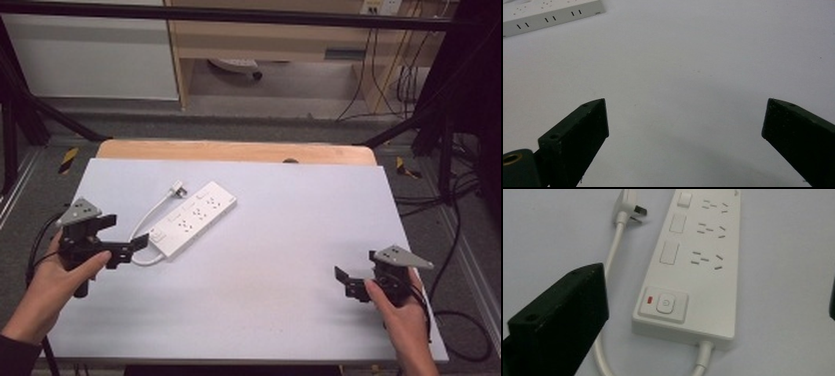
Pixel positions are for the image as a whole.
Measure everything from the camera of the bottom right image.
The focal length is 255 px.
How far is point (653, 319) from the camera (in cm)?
20.5
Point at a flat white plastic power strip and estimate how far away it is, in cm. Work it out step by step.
Location: (695, 258)
Edge pixels: (654, 253), (737, 270)
Span in pixels = √((737 − 654)² + (270 − 253)²) = 85 px
Actual span ≈ 8.4 cm
Depth = focal length × actual span / span in pixels = 255 × 8.4 / 85 = 25.2 cm
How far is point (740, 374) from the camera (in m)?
0.21
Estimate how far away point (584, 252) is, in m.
0.27
